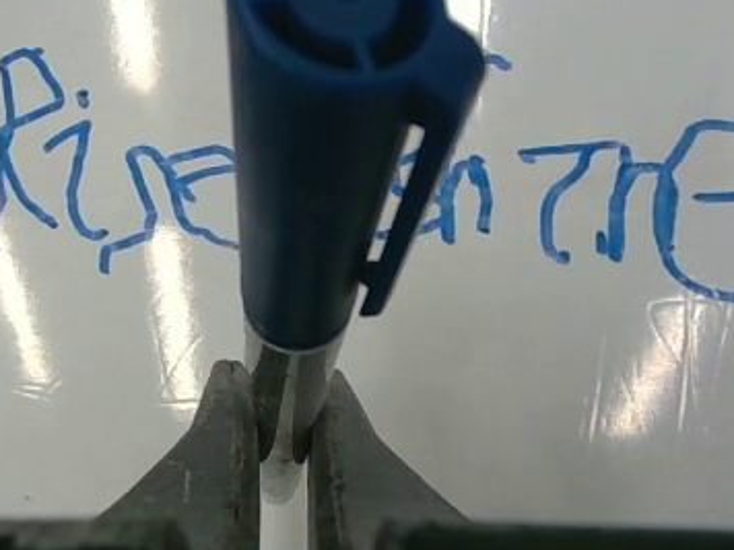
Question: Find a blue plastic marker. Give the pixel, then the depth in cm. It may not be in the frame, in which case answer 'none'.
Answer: (335,93), 5 centimetres

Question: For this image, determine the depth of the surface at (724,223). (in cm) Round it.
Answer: 19 centimetres from the camera.

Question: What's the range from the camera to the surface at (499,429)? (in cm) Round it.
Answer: I'd estimate 20 centimetres.

